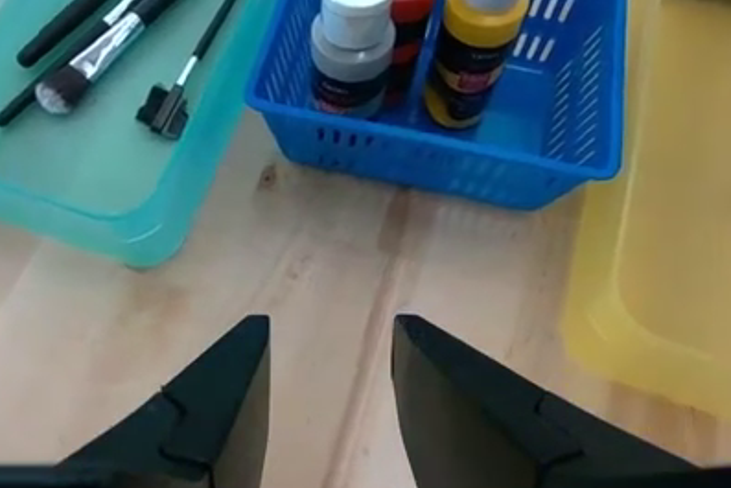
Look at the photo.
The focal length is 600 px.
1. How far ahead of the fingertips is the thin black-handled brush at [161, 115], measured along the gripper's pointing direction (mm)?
215 millimetres
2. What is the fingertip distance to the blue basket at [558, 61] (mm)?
261 millimetres
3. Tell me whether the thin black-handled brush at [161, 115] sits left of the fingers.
Yes
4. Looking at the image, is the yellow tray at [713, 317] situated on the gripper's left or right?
Right
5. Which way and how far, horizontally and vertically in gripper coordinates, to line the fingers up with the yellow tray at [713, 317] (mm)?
Right 181 millimetres, down 68 millimetres
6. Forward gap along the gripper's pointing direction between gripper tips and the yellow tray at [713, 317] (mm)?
136 millimetres
